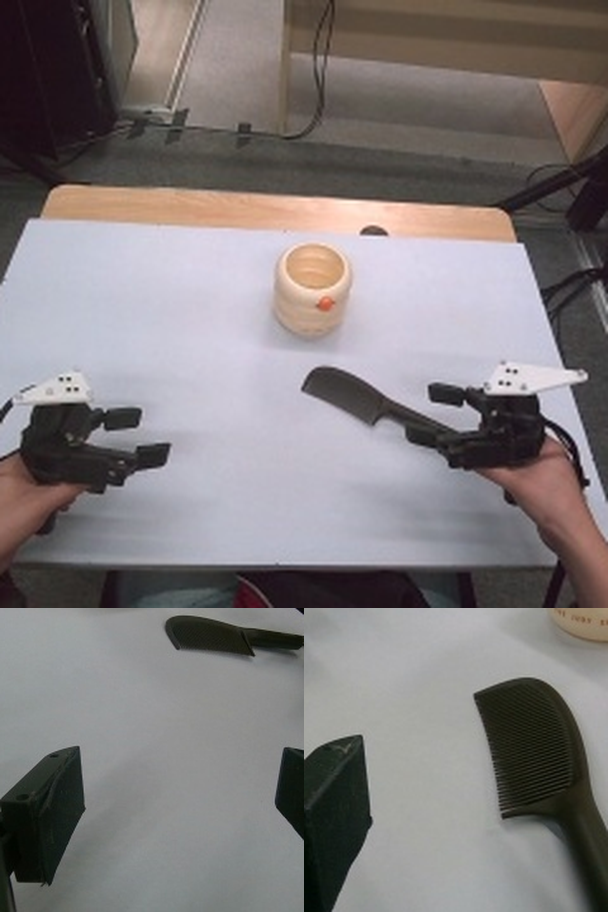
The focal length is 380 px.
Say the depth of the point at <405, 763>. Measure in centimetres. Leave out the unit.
23.7

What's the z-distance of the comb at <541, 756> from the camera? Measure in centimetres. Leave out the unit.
20.4

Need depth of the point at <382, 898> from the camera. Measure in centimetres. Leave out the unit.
18.3

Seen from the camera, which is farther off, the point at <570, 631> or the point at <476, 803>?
point at <570, 631>

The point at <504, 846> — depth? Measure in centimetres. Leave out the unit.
18.3

